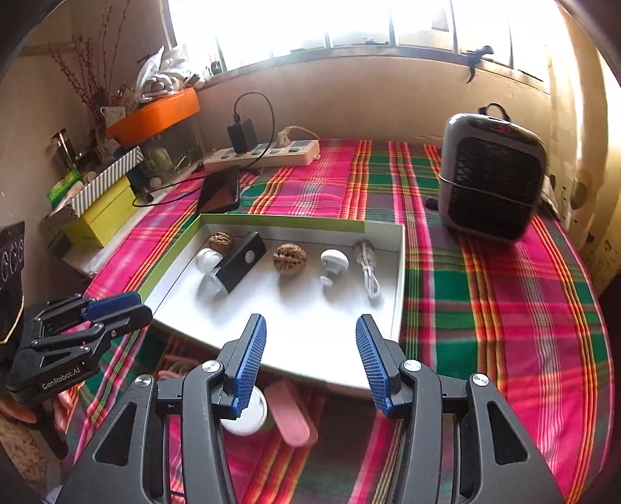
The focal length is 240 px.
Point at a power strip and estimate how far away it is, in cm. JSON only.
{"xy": [300, 152], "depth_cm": 39.6}
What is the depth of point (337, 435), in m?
0.13
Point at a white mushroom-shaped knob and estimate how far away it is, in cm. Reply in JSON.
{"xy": [335, 261], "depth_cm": 20.8}
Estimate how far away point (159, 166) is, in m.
0.49
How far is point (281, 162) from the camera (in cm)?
41.5
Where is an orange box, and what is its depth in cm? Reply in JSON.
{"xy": [169, 111], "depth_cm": 41.0}
